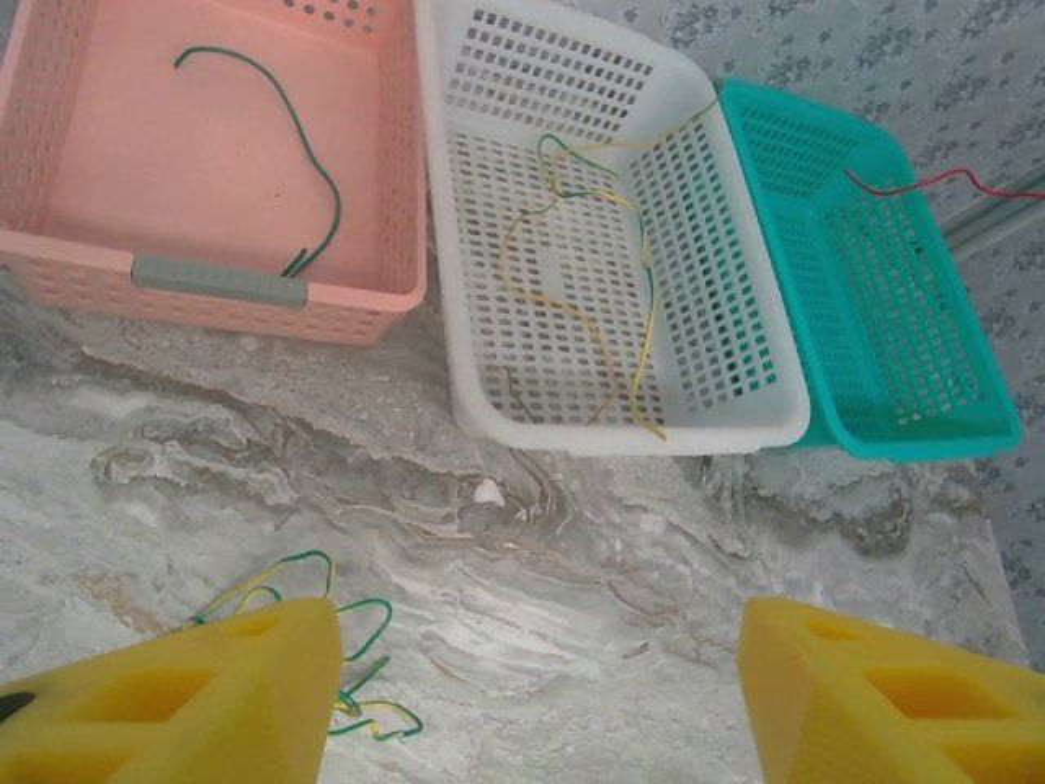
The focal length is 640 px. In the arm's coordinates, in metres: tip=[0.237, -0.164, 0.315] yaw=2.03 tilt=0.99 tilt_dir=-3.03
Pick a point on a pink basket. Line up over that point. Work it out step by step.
Pink basket: pixel (160, 188)
Going straight down, the gripper lands at: (271, 684)
Error right in the picture: about -0.118 m
Error up in the picture: about 0.283 m
Picture right, in the arm's axes = (cos(yaw), sin(yaw)) = (cos(2.03), sin(2.03)) = (-0.443, 0.896)
Picture up, in the arm's axes = (-sin(yaw), cos(yaw)) = (-0.896, -0.443)
Move = error right * picture right + error up * picture up = -0.118 * (-0.443, 0.896) + 0.283 * (-0.896, -0.443) = (-0.201, -0.231) m
Target = tip + move = (0.237, -0.164) + (-0.201, -0.231) = (0.036, -0.395) m
Length of the move = sqrt((-0.201)^2 + (-0.231)^2) = 0.306 m
Lined up to begin with (within 0.02 m)? 0.306 >= 0.02, so no
